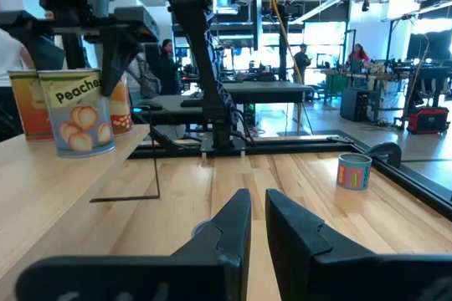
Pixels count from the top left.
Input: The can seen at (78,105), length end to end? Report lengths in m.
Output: 0.098 meters
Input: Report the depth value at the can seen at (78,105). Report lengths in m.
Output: 0.301 meters
